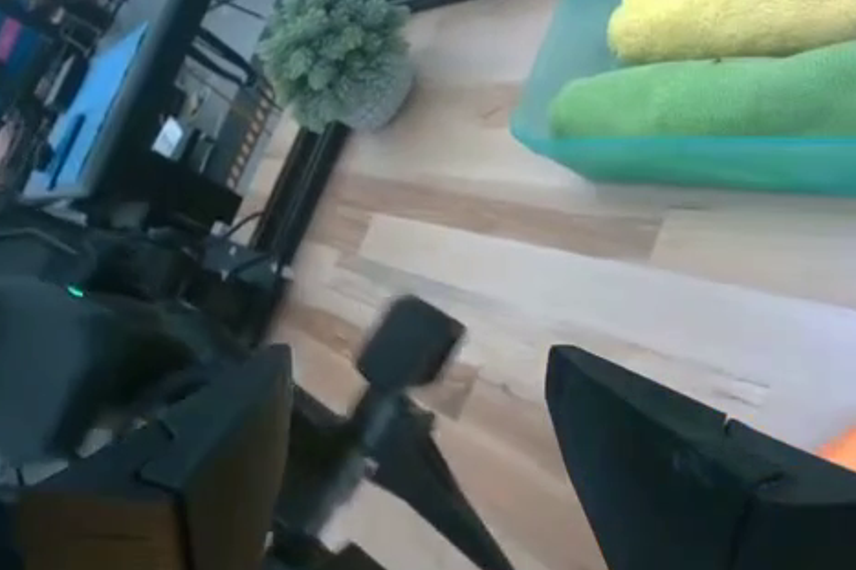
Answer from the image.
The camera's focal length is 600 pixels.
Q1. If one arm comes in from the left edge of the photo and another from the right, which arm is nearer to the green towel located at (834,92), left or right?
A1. right

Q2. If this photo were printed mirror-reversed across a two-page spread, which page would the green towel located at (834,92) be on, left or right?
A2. left

